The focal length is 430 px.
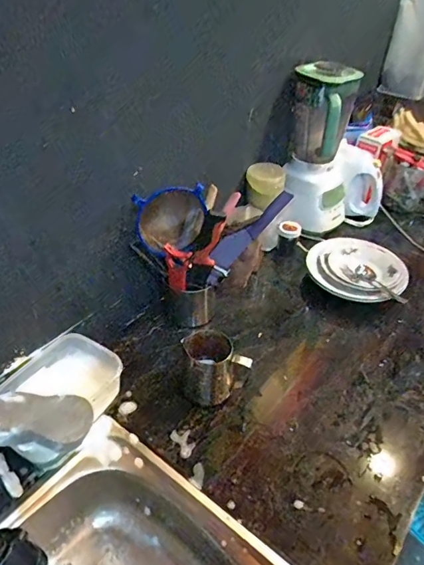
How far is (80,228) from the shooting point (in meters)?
0.799

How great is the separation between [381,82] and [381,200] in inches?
18.94

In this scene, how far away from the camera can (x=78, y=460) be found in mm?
687

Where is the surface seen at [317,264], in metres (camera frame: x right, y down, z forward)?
(0.239, -0.040, 0.987)

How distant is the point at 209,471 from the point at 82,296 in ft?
1.254

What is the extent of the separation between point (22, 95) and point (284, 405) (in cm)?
68.1

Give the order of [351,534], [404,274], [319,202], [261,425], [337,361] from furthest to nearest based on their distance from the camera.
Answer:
[319,202]
[404,274]
[337,361]
[261,425]
[351,534]

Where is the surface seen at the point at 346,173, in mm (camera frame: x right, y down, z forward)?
(348, -283, 1123)

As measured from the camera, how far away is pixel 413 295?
3.205ft

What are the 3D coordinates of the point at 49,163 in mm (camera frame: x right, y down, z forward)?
(-278, -203, 742)

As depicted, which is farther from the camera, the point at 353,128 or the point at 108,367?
the point at 353,128

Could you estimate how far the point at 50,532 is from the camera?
0.680 meters

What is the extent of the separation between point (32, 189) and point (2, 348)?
0.879 feet

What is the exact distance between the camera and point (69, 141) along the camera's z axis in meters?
0.753

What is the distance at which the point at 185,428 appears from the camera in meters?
0.726

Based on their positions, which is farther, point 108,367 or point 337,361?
point 337,361

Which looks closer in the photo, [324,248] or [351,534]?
[351,534]

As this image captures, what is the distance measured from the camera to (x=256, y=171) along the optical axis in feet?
3.294

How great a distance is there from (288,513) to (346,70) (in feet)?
2.954

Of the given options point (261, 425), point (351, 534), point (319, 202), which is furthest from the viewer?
point (319, 202)

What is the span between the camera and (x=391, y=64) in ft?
4.413

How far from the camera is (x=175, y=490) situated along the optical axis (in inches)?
25.40

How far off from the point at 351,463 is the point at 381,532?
10.2 centimetres
